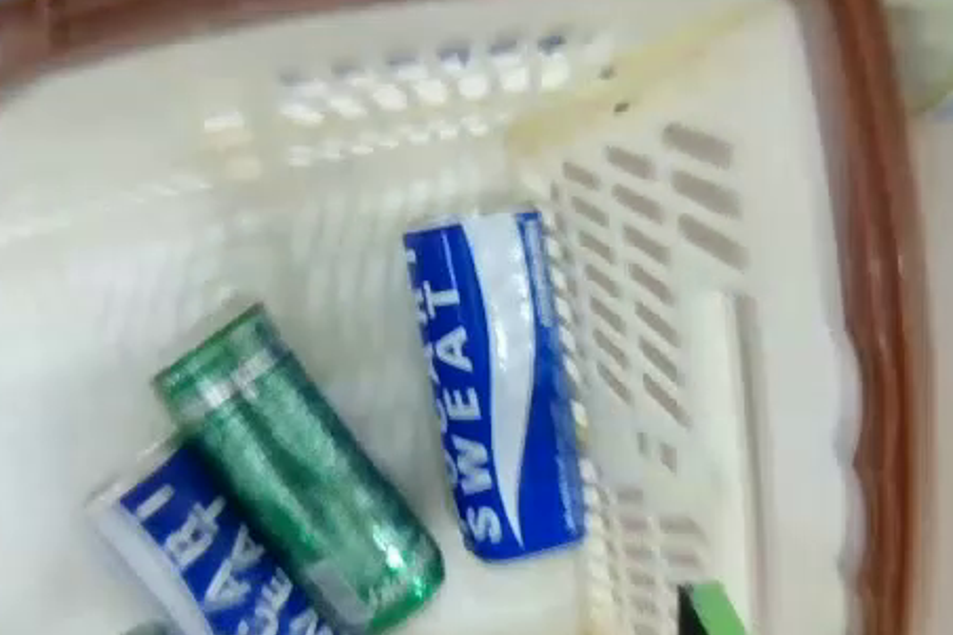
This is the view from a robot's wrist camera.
Input: Judging by the image, how wide do you think the green can at (308, 477) is?
[A] 10 millimetres
[B] 29 millimetres
[C] 17 millimetres
[D] 48 millimetres
Output: D
Input: Estimate how far from the lens the blue can at (494, 385) is.
[A] 584 millimetres
[B] 268 millimetres
Output: B
Input: What's the straight distance from the blue can at (494, 385) over to the basket at (878, 279)?
[A] 159 millimetres
[B] 74 millimetres
[C] 108 millimetres
Output: A
Input: real length of the green can at (308, 477)?
[A] 194 millimetres
[B] 128 millimetres
[C] 56 millimetres
[D] 85 millimetres
Output: B
Input: Please tell me the depth of the green can at (308, 477) as seen from the camera.
[A] 152 millimetres
[B] 268 millimetres
Output: B
